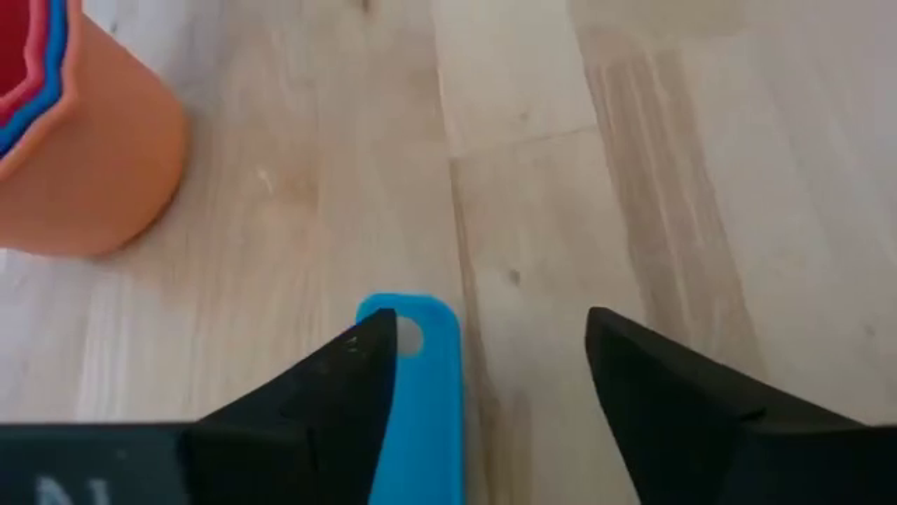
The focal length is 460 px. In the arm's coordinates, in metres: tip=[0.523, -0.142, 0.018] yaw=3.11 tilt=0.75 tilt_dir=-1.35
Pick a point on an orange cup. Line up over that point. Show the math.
Orange cup: at (91, 167)
Spot straight below the gripper: (501, 346)
Gap right in the image ≈ -0.120 m
Gap up in the image ≈ 0.053 m
Image right, in the arm's axes = (cos(yaw), sin(yaw)) = (cos(3.11), sin(3.11)) = (-1.000, 0.032)
Image up, in the arm's axes = (-sin(yaw), cos(yaw)) = (-0.032, -1.000)
Move = gap right · image right + gap up · image up = -0.120 · (-1.000, 0.032) + 0.053 · (-0.032, -1.000) = (0.118, -0.057) m
Target = tip + move = (0.523, -0.142) + (0.118, -0.057) = (0.641, -0.199) m
Length of the move = √(0.118² + (-0.057)²) = 0.131 m
Already lined up (within 0.02 m)? 0.131 ≥ 0.02, so no
